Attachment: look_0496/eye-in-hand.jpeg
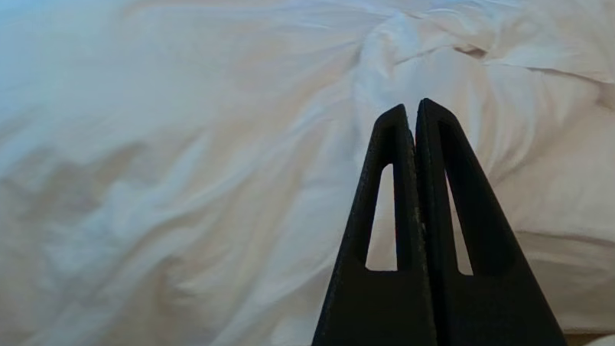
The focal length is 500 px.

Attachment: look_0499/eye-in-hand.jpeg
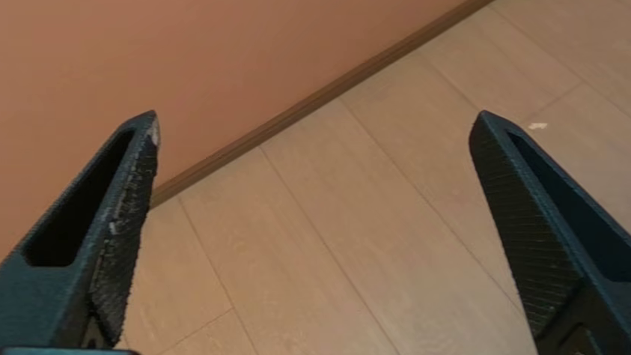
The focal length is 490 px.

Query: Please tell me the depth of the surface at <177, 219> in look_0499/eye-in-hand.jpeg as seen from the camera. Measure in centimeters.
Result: Around 100.0 cm
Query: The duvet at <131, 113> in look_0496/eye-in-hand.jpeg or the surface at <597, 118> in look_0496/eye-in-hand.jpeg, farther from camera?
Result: The surface at <597, 118> in look_0496/eye-in-hand.jpeg
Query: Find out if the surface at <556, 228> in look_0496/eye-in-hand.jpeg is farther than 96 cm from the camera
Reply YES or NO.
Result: NO
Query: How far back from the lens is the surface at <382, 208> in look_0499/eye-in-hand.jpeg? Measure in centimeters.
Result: Around 94.3 cm
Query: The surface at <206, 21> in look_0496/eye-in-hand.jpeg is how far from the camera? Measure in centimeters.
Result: Around 60.1 cm
